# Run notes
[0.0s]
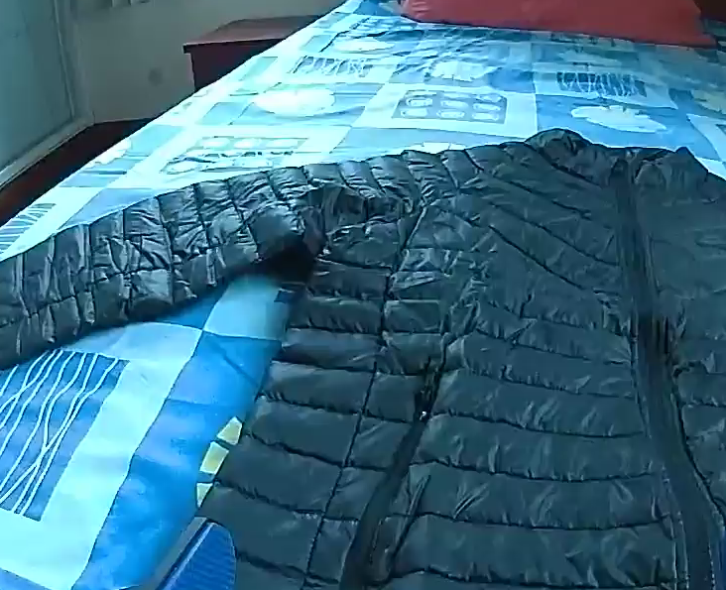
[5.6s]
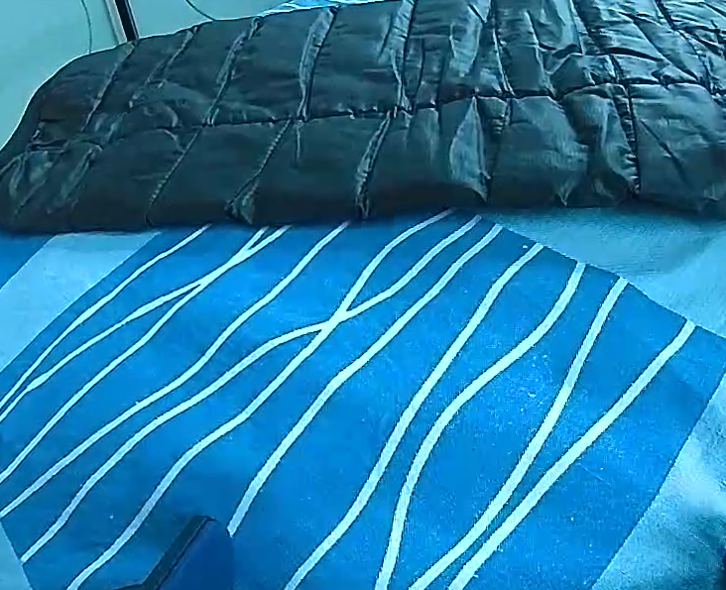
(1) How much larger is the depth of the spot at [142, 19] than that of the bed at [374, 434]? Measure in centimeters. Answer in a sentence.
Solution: The spot at [142, 19] is farther by 141.8 cm.
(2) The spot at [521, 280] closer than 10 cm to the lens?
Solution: no
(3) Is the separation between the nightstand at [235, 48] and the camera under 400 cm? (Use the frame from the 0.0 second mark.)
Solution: yes
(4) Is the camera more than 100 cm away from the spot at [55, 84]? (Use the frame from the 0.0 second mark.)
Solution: yes
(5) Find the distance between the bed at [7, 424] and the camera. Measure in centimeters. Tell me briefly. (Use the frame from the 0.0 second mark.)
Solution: Roughly 37.7 cm.
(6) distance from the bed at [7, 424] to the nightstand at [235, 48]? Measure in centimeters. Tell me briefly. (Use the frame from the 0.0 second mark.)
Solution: approx 169.4 cm
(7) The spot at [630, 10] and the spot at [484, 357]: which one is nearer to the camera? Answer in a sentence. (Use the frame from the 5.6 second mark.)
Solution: The spot at [484, 357] is nearer.
